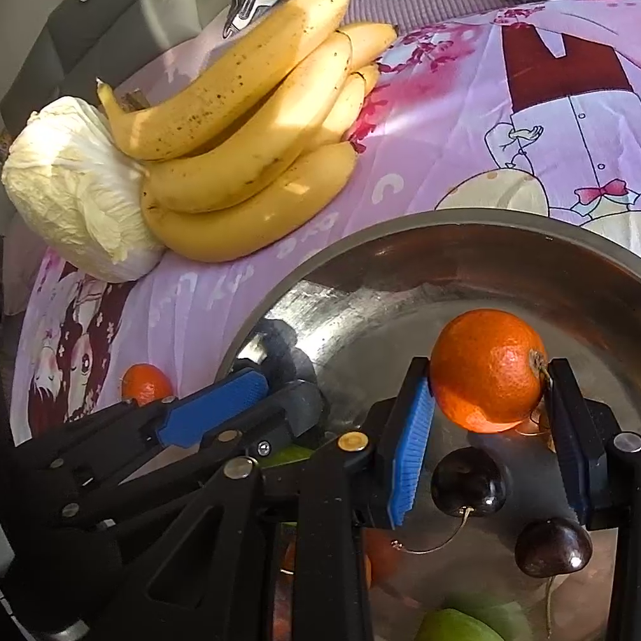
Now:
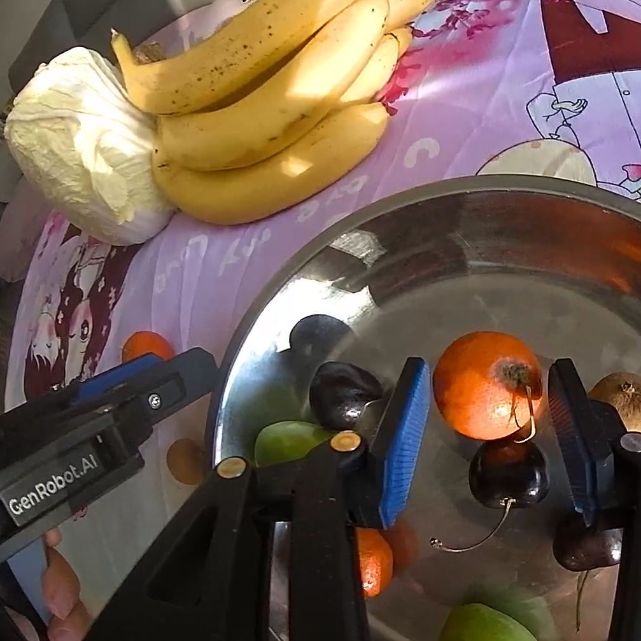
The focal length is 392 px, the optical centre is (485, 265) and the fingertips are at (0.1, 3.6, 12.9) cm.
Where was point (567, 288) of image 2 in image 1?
[523, 313]
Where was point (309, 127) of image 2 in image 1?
[283, 169]
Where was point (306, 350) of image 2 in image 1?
[286, 378]
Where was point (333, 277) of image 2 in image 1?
[307, 310]
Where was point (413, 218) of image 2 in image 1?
[378, 251]
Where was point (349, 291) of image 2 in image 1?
[322, 323]
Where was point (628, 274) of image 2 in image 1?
[580, 296]
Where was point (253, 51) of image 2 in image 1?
[226, 100]
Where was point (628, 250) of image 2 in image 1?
[579, 274]
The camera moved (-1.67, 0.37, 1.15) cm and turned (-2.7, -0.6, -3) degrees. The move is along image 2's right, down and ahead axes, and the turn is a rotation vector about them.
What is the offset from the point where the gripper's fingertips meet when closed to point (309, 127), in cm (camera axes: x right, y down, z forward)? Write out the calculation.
Match in image 1: (283, 169)
Lens distortion: too large to triangulate
Depth ≈ 19.2 cm
Right of the camera ≈ -9.7 cm
Down from the camera ≈ -7.7 cm
Offset = (right, down, depth) - fingertips = (-9.7, -7.7, 19.2) - (0.1, 3.6, 12.9) = (-9.8, -11.3, 6.3) cm
Between the fingers? no
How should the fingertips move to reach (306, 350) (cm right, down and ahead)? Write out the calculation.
Match in image 1: (286, 378)
Lens distortion: too large to triangulate
Depth ≈ 15.7 cm
Right of the camera ≈ -7.9 cm
Down from the camera ≈ 3.7 cm
Offset = (right, down, depth) - fingertips = (-7.9, 3.7, 15.7) - (0.1, 3.6, 12.9) = (-8.0, 0.1, 2.8) cm
Between the fingers? no
